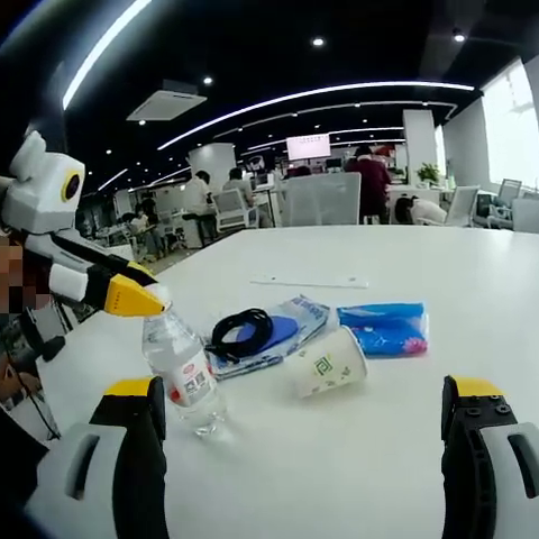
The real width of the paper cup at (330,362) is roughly 84 mm.
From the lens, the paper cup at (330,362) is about 254 mm away.
